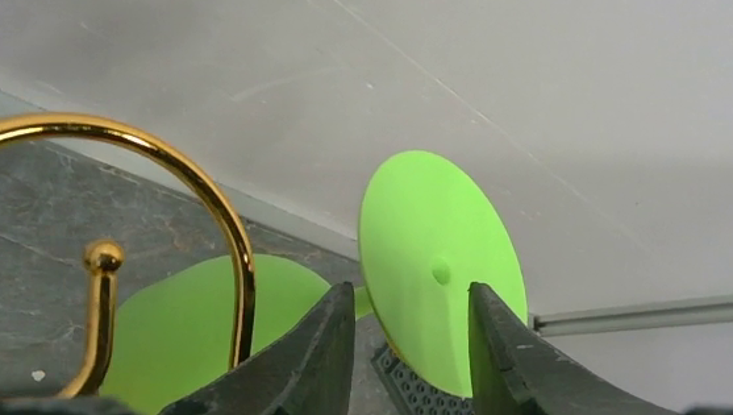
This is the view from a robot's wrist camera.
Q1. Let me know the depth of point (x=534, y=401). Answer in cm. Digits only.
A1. 7.3

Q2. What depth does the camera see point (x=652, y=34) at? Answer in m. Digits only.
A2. 0.298

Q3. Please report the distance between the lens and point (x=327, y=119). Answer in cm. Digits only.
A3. 41.3

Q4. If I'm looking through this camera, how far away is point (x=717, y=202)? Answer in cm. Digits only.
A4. 45.2

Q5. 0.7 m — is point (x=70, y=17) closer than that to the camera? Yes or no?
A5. yes

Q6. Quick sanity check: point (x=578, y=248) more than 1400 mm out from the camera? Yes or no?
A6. no

